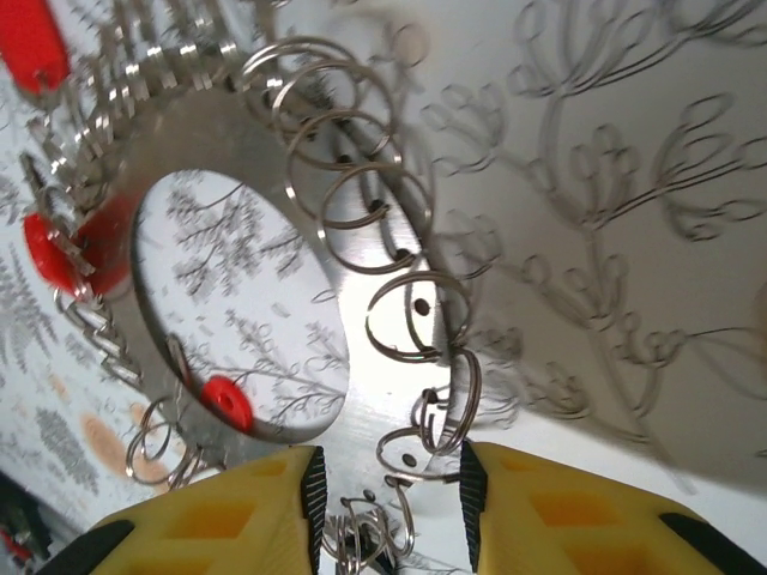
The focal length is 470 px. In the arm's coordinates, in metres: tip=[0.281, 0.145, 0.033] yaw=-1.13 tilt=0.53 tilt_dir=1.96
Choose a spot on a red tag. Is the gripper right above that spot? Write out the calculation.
Red tag: at (32, 48)
Where the gripper would land: (442, 399)
Gap right in the image ~ -0.125 m
Gap up in the image ~ 0.081 m
Image right, in the arm's axes = (cos(yaw), sin(yaw)) = (cos(-1.13), sin(-1.13)) = (0.427, -0.904)
Image up, in the arm's axes = (-sin(yaw), cos(yaw)) = (0.904, 0.427)
Move = gap right * image right + gap up * image up = -0.125 * (0.427, -0.904) + 0.081 * (0.904, 0.427) = (0.020, 0.148) m
Goal = tip + move = (0.281, 0.145) + (0.020, 0.148) = (0.301, 0.293) m
Distance to move = sqrt(0.020**2 + 0.148**2) = 0.149 m
Lined up (within 0.02 m)? 0.149 >= 0.02, so no
